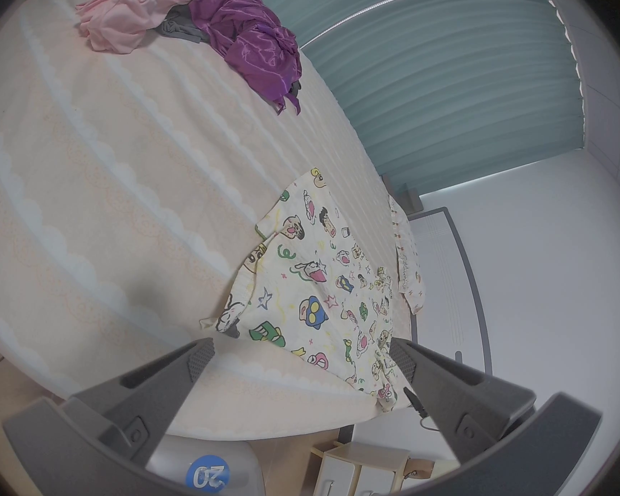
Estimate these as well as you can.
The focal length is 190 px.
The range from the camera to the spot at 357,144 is 1.001 metres.
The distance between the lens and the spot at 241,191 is 0.213 metres.
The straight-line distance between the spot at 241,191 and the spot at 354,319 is 0.323 metres.
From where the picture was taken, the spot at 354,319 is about 0.371 metres away.
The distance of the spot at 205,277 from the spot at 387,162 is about 1.806 metres.
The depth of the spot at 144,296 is 0.104 metres.
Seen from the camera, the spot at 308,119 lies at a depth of 0.471 metres.
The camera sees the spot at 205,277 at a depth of 0.151 metres.
